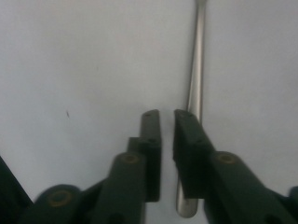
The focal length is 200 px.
How far back from the lens is the fork at (194, 88) (inches)? Reply in plain English.
Answer: The z-distance from the camera to the fork at (194, 88) is 4.7 inches.
Please determine how far apart the point at (103, 135) and the fork at (194, 88) are. I need it in inches. Reply in plain English.
Answer: The estimated distance from the fork at (194, 88) to the point at (103, 135) is 2.5 inches.
how far away is the point at (247, 31) from the camera in this shot
I need it in inches. Reply in plain English.
Answer: The range from the camera to the point at (247, 31) is 4.5 inches.
